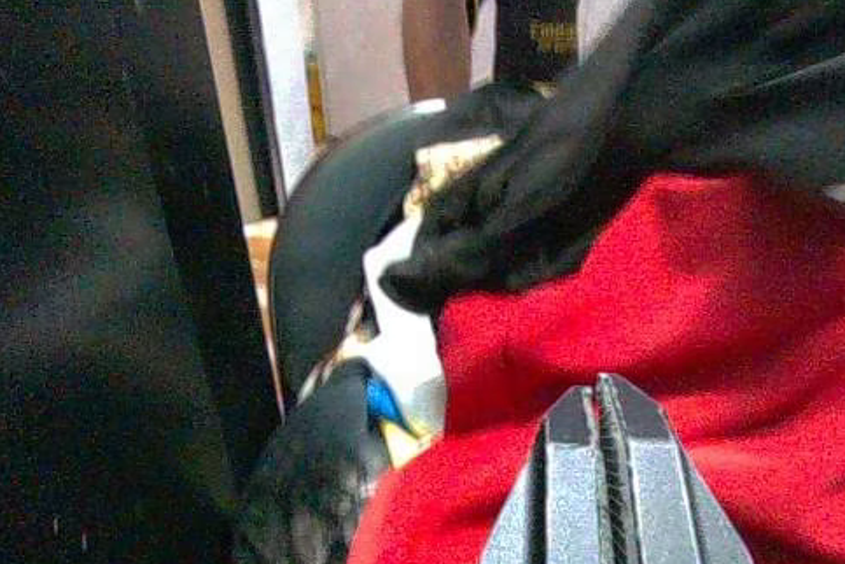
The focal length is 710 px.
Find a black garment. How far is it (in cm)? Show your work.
Position in the image: (782, 49)
Edge pixels: (631, 3), (812, 184)
Span in the image = sqrt((812 - 631)**2 + (184 - 3)**2) = 256 px
Real span ~ 7.4 cm
Depth = focal length * real span / span in the image = 710 * 7.4 / 256 = 20.5 cm
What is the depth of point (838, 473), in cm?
18.6
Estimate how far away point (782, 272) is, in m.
0.204
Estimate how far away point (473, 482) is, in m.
0.218
